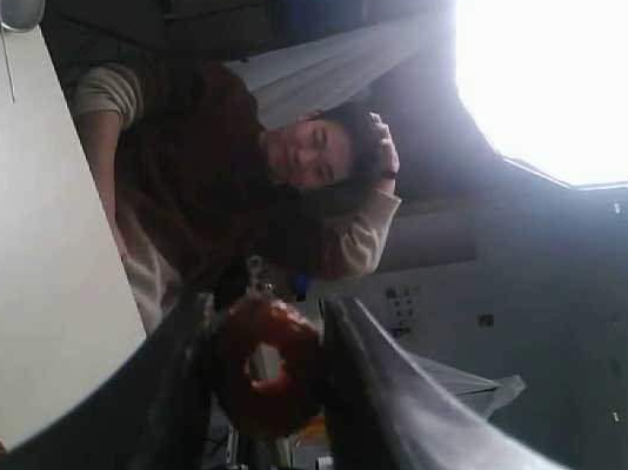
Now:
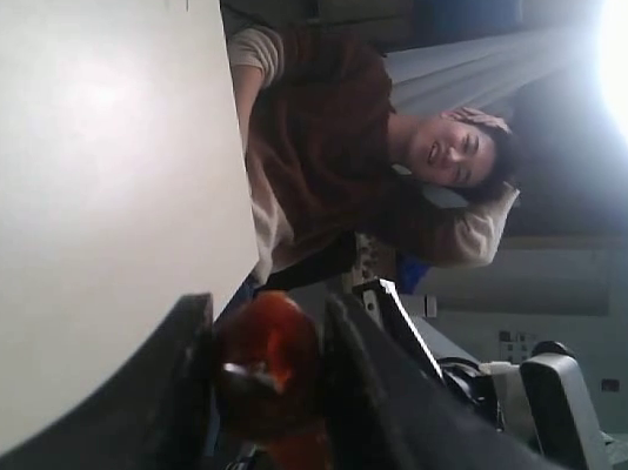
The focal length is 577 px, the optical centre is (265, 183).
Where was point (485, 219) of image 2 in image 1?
[369, 231]
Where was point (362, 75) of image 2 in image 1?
[227, 102]
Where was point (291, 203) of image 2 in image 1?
[172, 247]
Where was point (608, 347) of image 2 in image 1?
[481, 291]
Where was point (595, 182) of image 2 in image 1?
[451, 150]
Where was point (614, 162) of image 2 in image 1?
[465, 130]
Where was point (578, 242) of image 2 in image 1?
[443, 204]
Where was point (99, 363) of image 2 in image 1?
out of view
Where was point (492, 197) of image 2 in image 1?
[369, 208]
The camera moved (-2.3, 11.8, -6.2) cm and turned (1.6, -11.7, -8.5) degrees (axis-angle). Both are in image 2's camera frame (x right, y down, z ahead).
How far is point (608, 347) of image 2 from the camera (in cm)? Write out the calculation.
Match in image 1: (481, 291)
Lens distortion: small
With the camera's turn undone = (481, 291) rotated by (-1.6, 11.7, 8.5) degrees = (608, 364)
Disparity in y = 364 − 347 = 17 px
Pixels from centre = 364 − 183 = 181 px
Depth = (focal length × move down − pixels from centre × move ahead) ÷ disparity = (577 × 11.8 − 181 × (-6.2)) ÷ 17 = (6808.6 − (-1122.2)) ÷ 17 = 7930.8 ÷ 17 = 466.5 cm
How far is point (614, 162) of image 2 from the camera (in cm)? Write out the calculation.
Match in image 1: (465, 130)
Lens distortion: small
With the camera's turn undone = (465, 130) rotated by (-1.6, 11.7, 8.5) degrees = (614, 184)
Disparity in y = 184 − 162 = 22 px
Pixels from centre = 184 − 183 = 1 px
Depth = (focal length × move down − pixels from centre × move ahead) ÷ disparity = (577 × 11.8 − 1 × (-6.2)) ÷ 22 = (6808.6 − (-6.2)) ÷ 22 = 6814.8 ÷ 22 = 309.8 cm
